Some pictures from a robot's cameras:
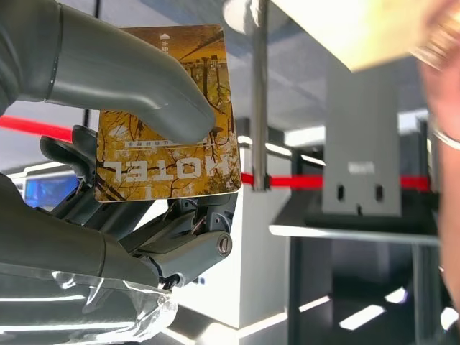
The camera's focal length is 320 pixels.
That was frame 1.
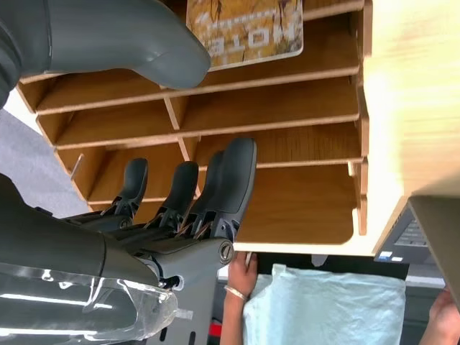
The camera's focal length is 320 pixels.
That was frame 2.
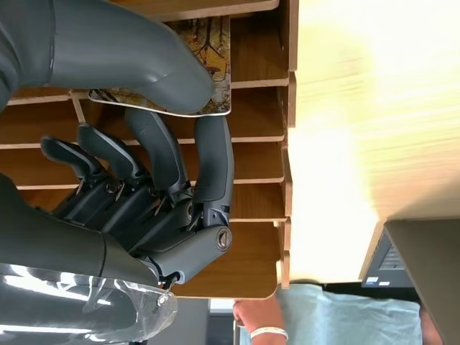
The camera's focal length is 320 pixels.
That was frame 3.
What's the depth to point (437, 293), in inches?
12
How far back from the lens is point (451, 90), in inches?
10
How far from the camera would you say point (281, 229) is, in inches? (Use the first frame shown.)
36
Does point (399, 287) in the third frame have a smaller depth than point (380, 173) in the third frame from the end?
Yes
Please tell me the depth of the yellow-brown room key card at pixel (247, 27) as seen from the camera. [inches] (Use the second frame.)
5
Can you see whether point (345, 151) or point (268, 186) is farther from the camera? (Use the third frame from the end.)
point (268, 186)
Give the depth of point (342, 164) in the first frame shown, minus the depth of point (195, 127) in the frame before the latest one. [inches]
30
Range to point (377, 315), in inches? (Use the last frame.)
24
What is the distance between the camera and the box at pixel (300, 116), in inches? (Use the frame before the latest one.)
7
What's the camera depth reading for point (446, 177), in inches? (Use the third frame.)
13
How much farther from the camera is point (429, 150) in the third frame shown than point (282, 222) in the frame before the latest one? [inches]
3
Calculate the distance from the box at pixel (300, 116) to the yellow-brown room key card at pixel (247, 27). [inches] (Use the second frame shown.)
2
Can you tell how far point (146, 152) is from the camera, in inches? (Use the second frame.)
10
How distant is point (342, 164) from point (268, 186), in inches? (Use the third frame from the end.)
15
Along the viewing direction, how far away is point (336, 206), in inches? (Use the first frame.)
36
